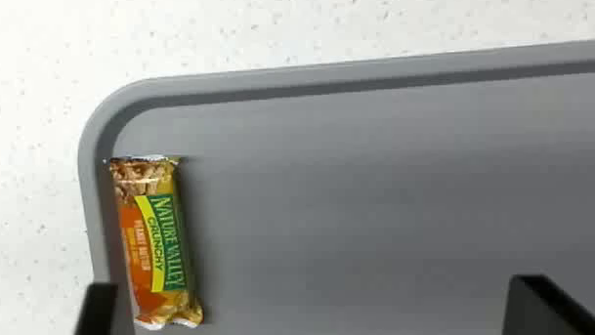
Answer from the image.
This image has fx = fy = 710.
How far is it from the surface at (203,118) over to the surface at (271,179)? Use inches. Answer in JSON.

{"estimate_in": 2.3}

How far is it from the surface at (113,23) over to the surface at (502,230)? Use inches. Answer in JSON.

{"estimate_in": 11.0}

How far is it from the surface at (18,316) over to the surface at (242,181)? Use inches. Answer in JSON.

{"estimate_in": 7.7}

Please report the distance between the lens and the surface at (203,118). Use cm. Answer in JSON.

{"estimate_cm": 45.8}

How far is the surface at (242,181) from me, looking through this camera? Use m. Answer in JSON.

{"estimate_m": 0.469}

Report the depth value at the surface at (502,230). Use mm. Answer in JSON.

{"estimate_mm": 482}

